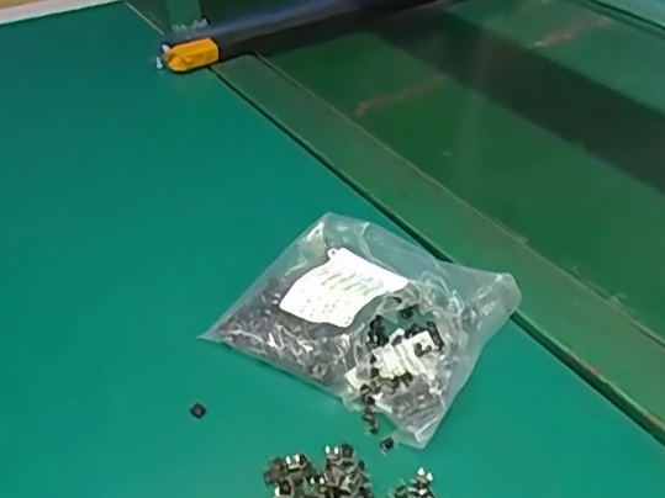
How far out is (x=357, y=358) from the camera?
0.377 metres

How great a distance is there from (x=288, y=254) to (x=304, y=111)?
0.820 ft

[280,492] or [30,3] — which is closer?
[280,492]

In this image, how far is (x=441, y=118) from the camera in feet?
1.998

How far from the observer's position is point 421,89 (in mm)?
632

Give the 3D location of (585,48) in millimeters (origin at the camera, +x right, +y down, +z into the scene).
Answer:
(268, -212, 726)

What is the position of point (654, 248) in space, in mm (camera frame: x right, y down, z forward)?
(233, 0, 496)

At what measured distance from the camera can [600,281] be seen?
1.523ft

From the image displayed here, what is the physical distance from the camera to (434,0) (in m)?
0.840

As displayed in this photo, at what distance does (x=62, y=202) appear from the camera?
1.088 metres

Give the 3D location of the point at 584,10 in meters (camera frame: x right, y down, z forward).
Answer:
(0.289, -0.274, 0.789)

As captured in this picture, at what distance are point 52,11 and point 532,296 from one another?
0.648 metres

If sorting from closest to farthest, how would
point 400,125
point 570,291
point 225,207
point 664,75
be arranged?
point 570,291
point 400,125
point 664,75
point 225,207

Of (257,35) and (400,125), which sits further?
(257,35)

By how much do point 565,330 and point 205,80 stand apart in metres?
0.469

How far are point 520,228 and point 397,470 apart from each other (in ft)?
0.809

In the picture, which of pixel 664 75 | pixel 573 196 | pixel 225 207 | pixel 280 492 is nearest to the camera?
pixel 280 492

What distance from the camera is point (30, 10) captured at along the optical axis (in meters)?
0.777

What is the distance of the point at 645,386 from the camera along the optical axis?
37.7 centimetres

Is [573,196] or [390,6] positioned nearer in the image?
[573,196]

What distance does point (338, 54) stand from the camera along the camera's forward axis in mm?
802

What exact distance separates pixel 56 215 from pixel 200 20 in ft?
1.536

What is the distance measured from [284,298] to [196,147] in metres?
0.559
